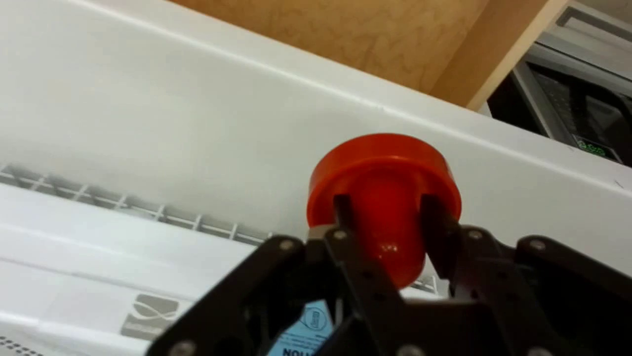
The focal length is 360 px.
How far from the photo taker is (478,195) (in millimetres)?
301

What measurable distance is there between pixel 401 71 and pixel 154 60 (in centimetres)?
26.0

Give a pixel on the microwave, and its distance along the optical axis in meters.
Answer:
[568,98], 0.580 meters

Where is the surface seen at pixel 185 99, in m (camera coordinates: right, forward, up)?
(-0.097, 0.264, 0.058)

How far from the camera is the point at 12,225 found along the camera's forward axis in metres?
0.284

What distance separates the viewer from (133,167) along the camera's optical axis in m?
0.326

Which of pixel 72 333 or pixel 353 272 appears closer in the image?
pixel 353 272

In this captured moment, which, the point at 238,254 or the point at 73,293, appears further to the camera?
the point at 238,254

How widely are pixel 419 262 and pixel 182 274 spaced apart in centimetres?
21.2

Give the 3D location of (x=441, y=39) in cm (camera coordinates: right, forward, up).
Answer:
(12.6, 37.3, 14.3)

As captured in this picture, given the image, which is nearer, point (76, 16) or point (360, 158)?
point (360, 158)

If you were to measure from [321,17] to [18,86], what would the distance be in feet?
0.880

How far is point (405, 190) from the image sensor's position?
166mm

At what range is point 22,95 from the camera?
279mm

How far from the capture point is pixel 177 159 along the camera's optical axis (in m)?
0.312

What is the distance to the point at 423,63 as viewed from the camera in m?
0.392

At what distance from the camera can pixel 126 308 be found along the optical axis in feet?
0.867

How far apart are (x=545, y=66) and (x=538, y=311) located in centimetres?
63.9
